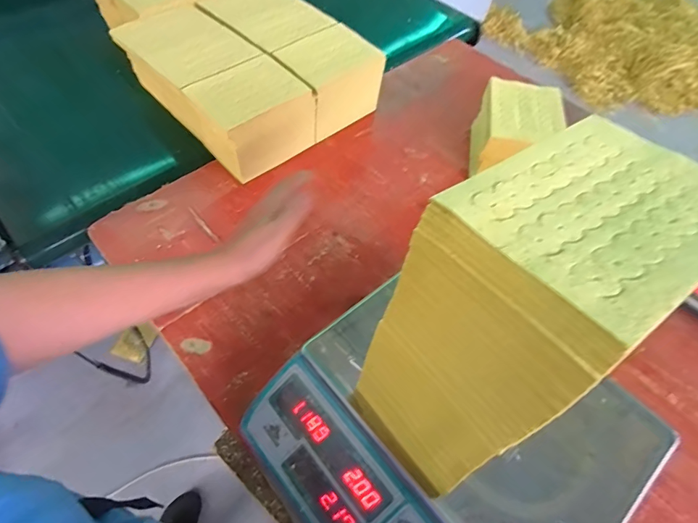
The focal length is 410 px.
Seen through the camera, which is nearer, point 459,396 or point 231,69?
point 459,396

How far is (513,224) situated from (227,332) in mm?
405

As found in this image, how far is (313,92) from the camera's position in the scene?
2.139 feet

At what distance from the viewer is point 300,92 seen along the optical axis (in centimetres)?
64.1

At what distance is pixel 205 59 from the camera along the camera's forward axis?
0.66 m

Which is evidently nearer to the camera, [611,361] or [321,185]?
[611,361]

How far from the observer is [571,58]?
7.989 ft

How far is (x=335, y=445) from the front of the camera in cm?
40.6

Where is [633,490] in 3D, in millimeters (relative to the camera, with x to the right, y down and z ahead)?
(245, 199, 379)

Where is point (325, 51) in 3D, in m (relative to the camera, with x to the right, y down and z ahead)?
(-0.044, -0.360, 0.706)

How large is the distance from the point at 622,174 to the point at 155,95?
757 mm

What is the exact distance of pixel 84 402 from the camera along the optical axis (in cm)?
121.8

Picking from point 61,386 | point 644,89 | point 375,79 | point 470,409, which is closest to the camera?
point 470,409

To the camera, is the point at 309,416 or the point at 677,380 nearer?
the point at 309,416

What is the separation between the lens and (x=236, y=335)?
1.734ft

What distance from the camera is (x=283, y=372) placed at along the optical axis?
0.44 m

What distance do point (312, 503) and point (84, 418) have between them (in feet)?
3.75

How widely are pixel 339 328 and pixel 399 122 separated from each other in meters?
0.47

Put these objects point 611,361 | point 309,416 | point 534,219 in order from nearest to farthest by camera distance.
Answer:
point 611,361 < point 534,219 < point 309,416

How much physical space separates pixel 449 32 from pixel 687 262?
1015mm

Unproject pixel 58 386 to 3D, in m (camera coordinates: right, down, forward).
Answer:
(-0.901, 0.387, 1.204)

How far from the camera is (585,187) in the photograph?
0.846 feet

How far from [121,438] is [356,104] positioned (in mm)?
1176
